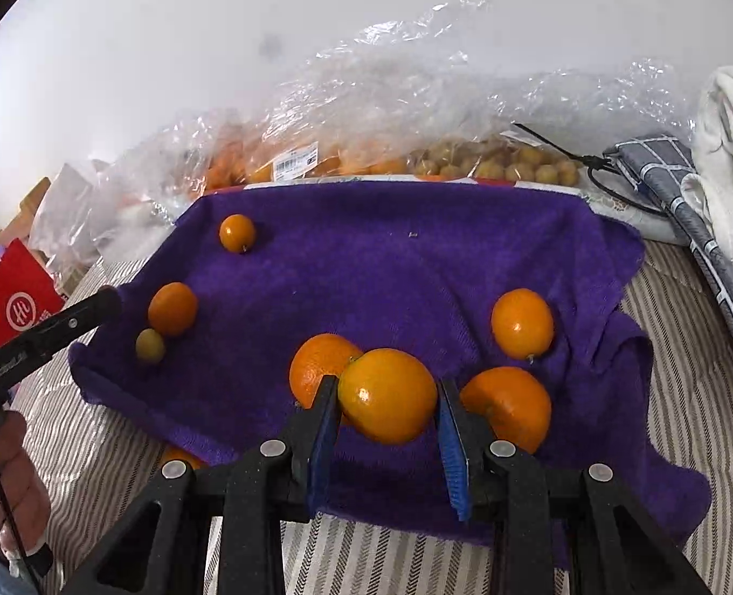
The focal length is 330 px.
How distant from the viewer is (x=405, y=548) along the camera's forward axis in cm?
11.1

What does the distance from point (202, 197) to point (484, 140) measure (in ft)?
0.881

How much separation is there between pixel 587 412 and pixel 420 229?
6.48 inches

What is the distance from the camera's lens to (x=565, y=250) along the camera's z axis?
0.179 m

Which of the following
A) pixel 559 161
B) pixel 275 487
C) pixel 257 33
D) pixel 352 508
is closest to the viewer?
pixel 275 487

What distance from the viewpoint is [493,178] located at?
257mm

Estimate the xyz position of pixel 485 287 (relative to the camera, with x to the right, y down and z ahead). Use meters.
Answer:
(0.070, -0.006, 0.188)

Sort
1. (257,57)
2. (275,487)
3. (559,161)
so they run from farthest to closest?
(257,57) → (559,161) → (275,487)

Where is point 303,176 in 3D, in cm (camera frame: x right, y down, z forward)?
(-6.2, -11.7, 30.4)

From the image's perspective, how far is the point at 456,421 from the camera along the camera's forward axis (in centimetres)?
8.7

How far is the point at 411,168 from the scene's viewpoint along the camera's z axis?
278 millimetres

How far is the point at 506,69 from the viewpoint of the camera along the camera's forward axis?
0.216m

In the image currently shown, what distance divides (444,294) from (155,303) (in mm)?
197

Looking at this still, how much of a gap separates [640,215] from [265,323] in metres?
0.287

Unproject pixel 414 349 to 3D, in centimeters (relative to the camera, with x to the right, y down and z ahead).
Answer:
(2.5, 2.7, 17.3)

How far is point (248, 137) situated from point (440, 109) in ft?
0.691

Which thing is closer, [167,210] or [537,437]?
[537,437]

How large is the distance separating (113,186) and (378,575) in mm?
476

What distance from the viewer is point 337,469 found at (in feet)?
0.451

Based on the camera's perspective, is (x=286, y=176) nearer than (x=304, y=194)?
No

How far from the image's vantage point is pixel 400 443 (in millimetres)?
102

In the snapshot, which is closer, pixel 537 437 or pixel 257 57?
pixel 537 437

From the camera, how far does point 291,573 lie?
0.357ft
